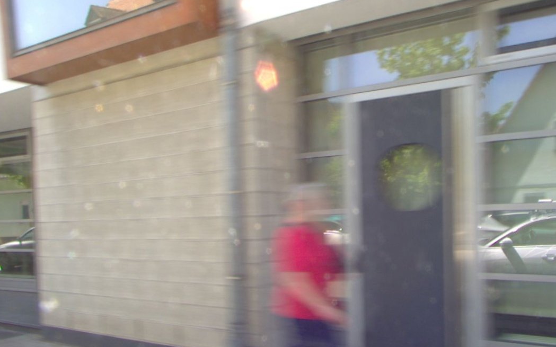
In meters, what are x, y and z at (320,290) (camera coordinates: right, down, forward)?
(0.27, 0.72, 3.26)

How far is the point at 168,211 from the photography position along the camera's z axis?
5201 mm

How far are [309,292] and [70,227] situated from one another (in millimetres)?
3991

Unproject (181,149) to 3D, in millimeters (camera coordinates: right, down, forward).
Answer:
(-920, -213, 5114)

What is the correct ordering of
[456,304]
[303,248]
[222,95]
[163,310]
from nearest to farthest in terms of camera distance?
[303,248] → [456,304] → [222,95] → [163,310]

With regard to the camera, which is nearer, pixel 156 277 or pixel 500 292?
pixel 500 292

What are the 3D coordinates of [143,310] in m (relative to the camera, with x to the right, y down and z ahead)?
(-1.38, 1.36, 5.35)

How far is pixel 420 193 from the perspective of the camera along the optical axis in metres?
4.59

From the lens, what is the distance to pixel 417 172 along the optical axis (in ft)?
15.1

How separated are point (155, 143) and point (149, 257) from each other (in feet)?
3.64

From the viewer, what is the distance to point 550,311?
3.90 metres

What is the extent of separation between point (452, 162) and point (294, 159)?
1528 mm

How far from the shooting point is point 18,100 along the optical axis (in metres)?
7.60

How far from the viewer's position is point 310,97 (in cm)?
503

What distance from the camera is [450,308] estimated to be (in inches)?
161

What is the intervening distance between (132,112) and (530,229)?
3.95m

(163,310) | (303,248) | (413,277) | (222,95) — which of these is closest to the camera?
(303,248)

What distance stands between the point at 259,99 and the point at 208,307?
190cm

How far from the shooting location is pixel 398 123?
14.6 feet

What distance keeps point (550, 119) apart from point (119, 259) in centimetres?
433

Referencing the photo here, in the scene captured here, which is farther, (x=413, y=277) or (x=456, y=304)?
(x=413, y=277)

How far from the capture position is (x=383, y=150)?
14.9 ft

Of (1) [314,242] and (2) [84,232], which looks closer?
(1) [314,242]
